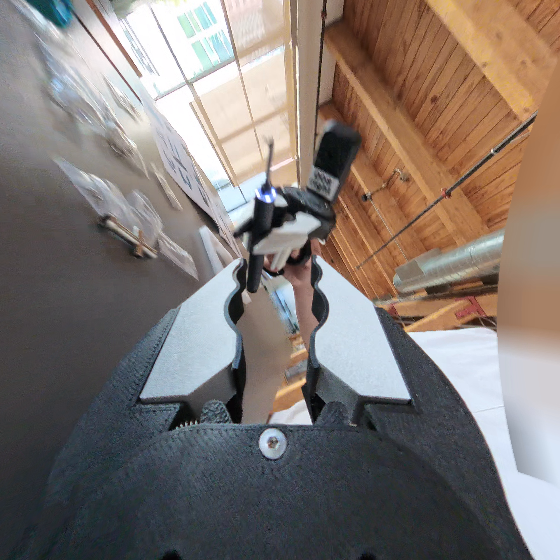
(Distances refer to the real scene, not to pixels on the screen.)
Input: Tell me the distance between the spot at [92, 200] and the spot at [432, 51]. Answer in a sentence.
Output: They're about 346.6 cm apart.
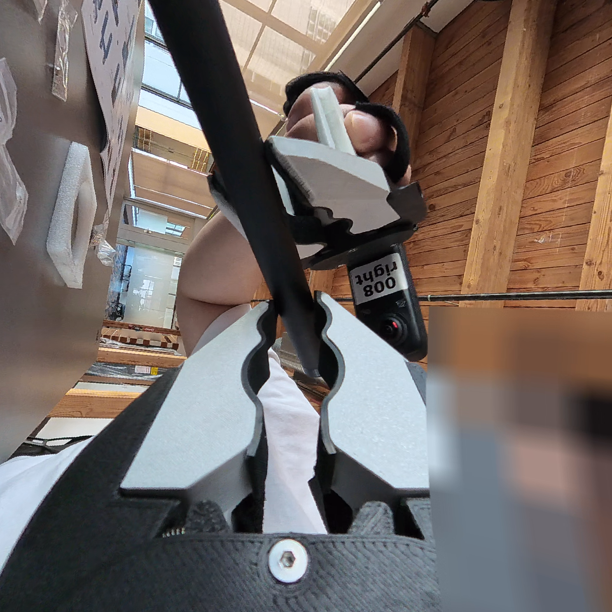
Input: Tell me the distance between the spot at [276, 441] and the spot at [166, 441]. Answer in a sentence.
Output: They're about 25.8 cm apart.
